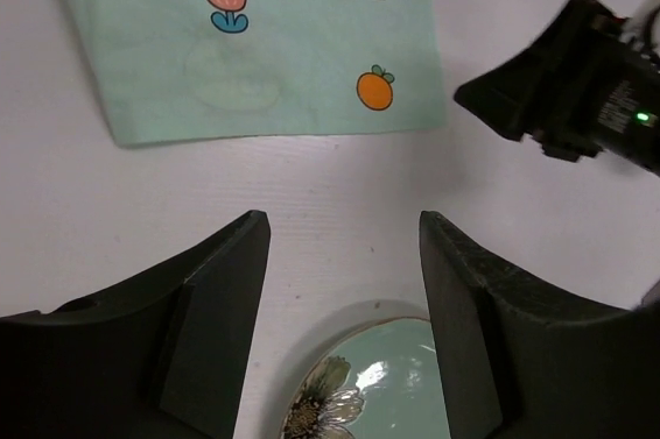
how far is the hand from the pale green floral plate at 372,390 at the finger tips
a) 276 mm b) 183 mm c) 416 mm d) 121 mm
a)
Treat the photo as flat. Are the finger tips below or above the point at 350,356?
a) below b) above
b)
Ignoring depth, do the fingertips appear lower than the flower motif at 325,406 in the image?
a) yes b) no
b)
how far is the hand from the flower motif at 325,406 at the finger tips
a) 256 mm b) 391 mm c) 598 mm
a)
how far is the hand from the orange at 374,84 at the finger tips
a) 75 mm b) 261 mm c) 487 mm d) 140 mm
b)
